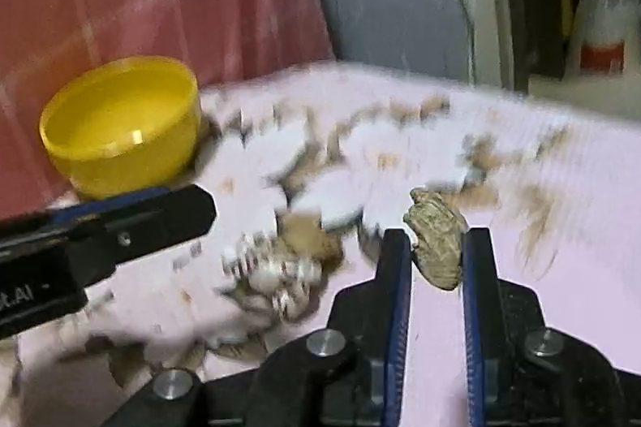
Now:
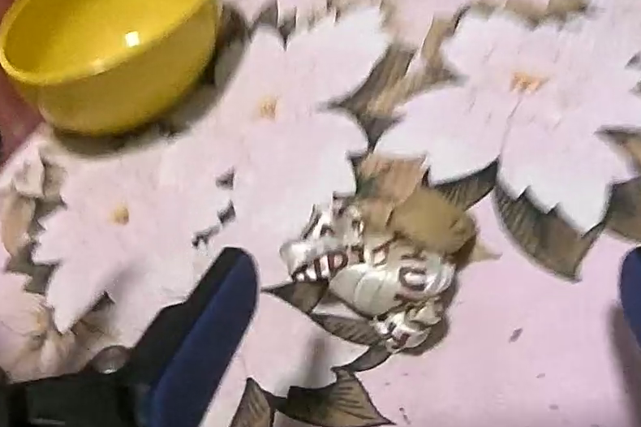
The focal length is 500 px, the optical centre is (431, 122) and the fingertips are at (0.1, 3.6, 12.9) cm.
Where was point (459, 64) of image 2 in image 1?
[348, 152]
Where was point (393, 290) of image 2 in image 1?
[278, 276]
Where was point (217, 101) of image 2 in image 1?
[194, 180]
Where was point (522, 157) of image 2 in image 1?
[376, 208]
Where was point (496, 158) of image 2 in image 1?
[361, 210]
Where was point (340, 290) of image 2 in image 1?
[253, 283]
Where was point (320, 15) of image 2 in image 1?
[268, 122]
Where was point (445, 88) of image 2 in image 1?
[338, 168]
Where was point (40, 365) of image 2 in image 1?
[61, 338]
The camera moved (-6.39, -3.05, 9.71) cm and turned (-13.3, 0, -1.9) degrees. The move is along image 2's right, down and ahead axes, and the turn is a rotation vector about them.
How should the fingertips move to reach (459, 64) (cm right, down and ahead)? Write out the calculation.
Match in image 1: (348, 152)
Lens distortion: small
With the camera's turn undone = (348, 152) rotated by (13.3, 0, 1.9) degrees = (348, 32)
Disparity in x = 348 - 459 = -111 px
Pixels from centre = 348 - 431 = -83 px
Depth = (focal length · move right - pixels from centre · move ahead) / disparity = (500 · (-6.39) - (-83) · 9.71) / (-111) = (-3195 - (-805.93)) / (-111) = -2389.07 / (-111) = 21.5 cm
Right of the camera = (x - centre x) · depth / focal length = (459 - 431) · 21.5 / 500 = 1.2 cm
Down from the camera = (y - centre y) · depth / focal length = (64 - 122) · 21.5 / 500 = -2.5 cm
Offset = (right, down, depth) - fingertips = (1.2, -2.5, 21.5) - (0.1, 3.6, 12.9) = (1.1, -6.1, 8.6) cm
Between the fingers? no
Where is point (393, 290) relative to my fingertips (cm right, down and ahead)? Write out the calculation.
Match in image 1: (278, 276)
Lens distortion: large, but it mostly cancels out here
With the camera's turn undone = (278, 276) rotated by (13.3, 0, 1.9) degrees = (281, 151)
Disparity in y = 151 - 290 = -139 px
Pixels from centre = 151 - 122 = 29 px
Depth = (focal length · move down - pixels from centre · move ahead) / disparity = (500 · (-3.05) - 29 · 9.71) / (-139) = (-1525 - 281.59) / (-139) = -1806.59 / (-139) = 13.0 cm
Right of the camera ≈ -1.0 cm
Down from the camera ≈ 4.5 cm
Offset = (right, down, depth) - fingertips = (-1.0, 4.5, 13.0) - (0.1, 3.6, 12.9) = (-1.1, 0.9, 0.1) cm
Between the fingers? yes
